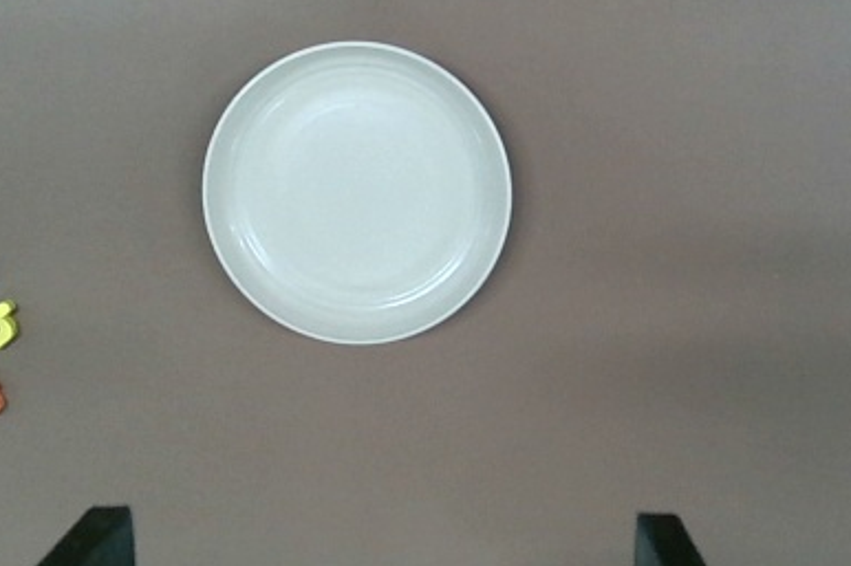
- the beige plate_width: 7.9 inches
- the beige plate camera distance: 22.4 inches
